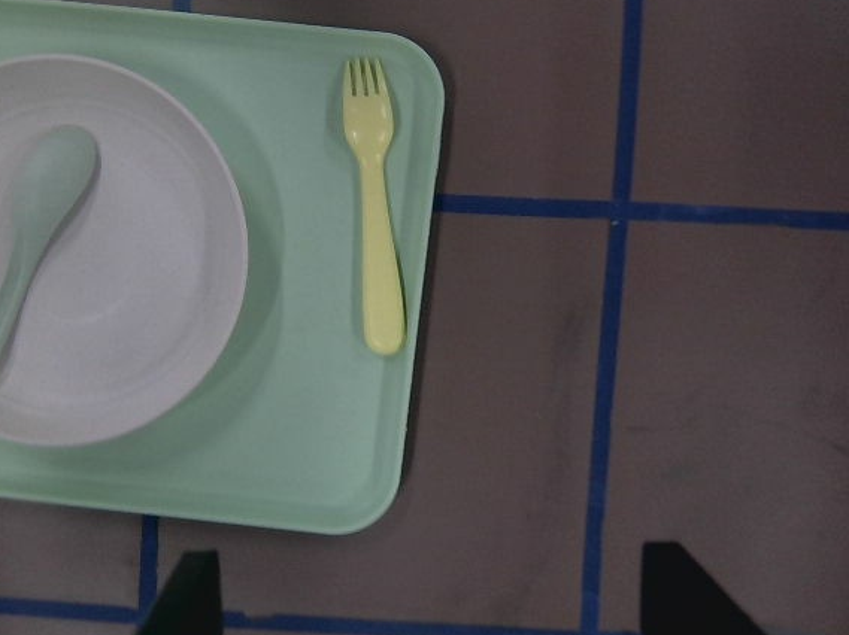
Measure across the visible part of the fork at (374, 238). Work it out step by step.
Physical size ≈ 15.8 cm
Opposite edges: (364, 58), (382, 354)
Size in pixels = sqrt((382 - 364)^2 + (354 - 58)^2) = 297 px
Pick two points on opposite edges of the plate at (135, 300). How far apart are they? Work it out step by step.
Physical size ≈ 20.2 cm
Opposite edges: (70, 55), (70, 444)
Size in pixels = 444 - 55 = 389 px
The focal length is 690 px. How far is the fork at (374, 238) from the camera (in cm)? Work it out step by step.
Distance = focal length * physical size / size in pixels = 690 * 15.8 / 297 = 36.7 cm
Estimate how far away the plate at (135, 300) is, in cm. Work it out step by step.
Distance = focal length * physical size / size in pixels = 690 * 20.2 / 389 = 35.8 cm
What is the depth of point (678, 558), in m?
0.136
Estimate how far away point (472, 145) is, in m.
0.374
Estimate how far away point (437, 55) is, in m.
0.373
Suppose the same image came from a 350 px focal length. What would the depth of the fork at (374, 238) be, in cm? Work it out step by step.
Distance = focal length * physical size / size in pixels = 350 * 15.8 / 297 = 18.6 cm
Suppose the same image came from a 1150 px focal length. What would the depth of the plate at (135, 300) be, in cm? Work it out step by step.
Distance = focal length * physical size / size in pixels = 1150 * 20.2 / 389 = 59.7 cm
